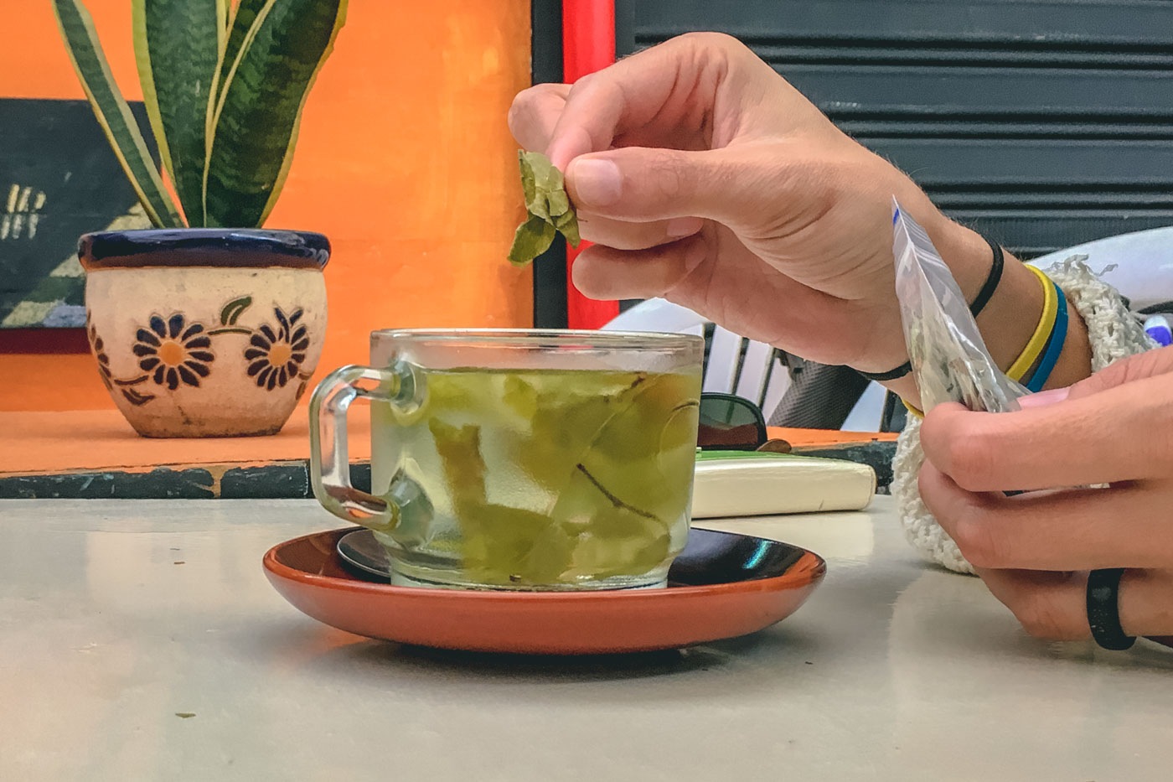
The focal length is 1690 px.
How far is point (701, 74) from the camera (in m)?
0.594
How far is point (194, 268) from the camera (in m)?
0.780
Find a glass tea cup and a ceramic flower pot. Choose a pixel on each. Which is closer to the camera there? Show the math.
Glass tea cup: at (518, 457), depth ≈ 40.0 cm
Ceramic flower pot: at (205, 324), depth ≈ 78.3 cm
Comparison: 40.0 < 78.3
Closer to the camera: glass tea cup
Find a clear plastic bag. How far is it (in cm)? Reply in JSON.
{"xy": [942, 328], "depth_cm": 40.8}
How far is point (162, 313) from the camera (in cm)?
77.8
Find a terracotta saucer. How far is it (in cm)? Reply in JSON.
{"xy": [555, 621], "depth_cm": 37.4}
